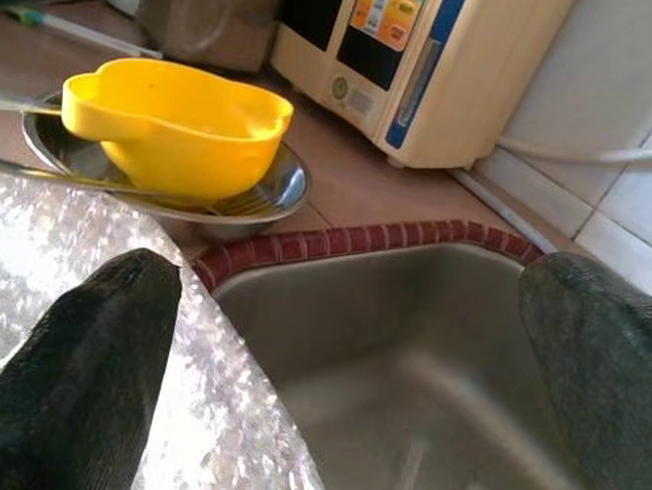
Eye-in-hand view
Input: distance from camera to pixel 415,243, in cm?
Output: 40.5 centimetres.
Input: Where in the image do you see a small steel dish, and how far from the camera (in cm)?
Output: 263,195, 32.8 centimetres
